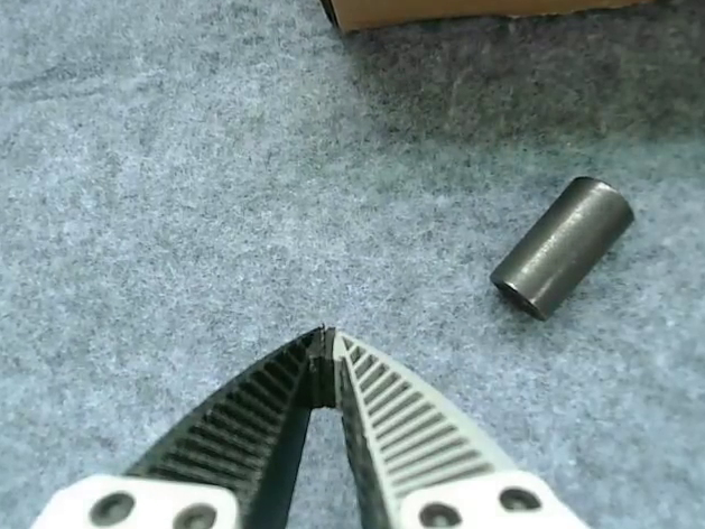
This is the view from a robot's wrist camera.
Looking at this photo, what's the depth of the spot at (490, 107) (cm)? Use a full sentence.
Seen from the camera, the spot at (490, 107) lies at a depth of 14.0cm.
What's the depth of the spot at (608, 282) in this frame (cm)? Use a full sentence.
From where the picture was taken, the spot at (608, 282) is about 13.4cm away.
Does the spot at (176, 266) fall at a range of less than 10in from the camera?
yes
